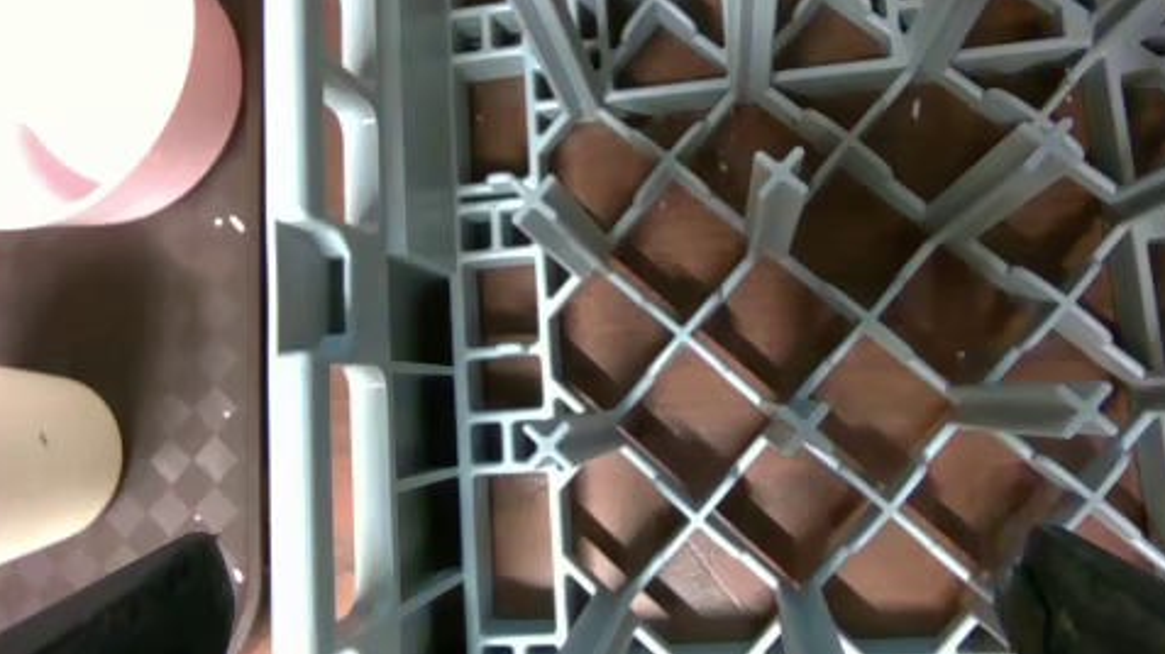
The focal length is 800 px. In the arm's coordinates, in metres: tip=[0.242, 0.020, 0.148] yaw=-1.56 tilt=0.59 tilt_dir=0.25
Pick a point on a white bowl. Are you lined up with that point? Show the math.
White bowl: pixel (40, 57)
Spot straight below the gripper: (682, 495)
Gap right in the image ≈ -0.240 m
Gap up in the image ≈ 0.156 m
Image right, in the arm's axes = (cos(yaw), sin(yaw)) = (cos(-1.56), sin(-1.56)) = (0.011, -1.000)
Image up, in the arm's axes = (-sin(yaw), cos(yaw)) = (1.000, 0.011)
Move = gap right × image right + gap up × image up = -0.240 × (0.011, -1.000) + 0.156 × (1.000, 0.011) = (0.153, 0.242) m
Goal = tip + move = (0.242, 0.020) + (0.153, 0.242) = (0.395, 0.262) m
Length of the move = √(0.153² + 0.242²) = 0.286 m
Lined up (within 0.02 m)? 0.286 ≥ 0.02, so no
